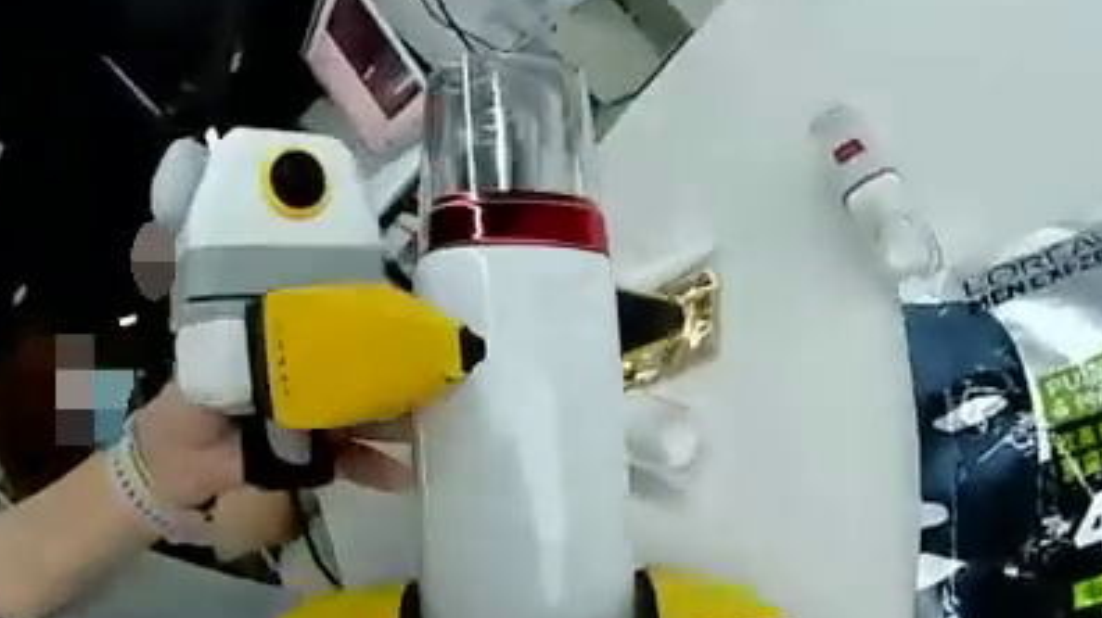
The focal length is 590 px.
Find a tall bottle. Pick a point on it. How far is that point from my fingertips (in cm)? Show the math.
Where the fingertips would meet: at (574, 559), depth ≈ 12.8 cm
Tall bottle: at (518, 455), depth ≈ 9.5 cm
Forward = object depth − fingertip depth = 9.5 − 12.8 = -3.3 cm
Right of the fingertips ≈ -1.2 cm
Down from the fingertips ≈ -3.3 cm
Distance = √(forward² + right² + down²) = √((-3.3)² + (-1.2)² + (-3.3)²) = 4.8 cm
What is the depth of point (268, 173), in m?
0.19
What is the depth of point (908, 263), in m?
0.19
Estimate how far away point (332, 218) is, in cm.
20.2
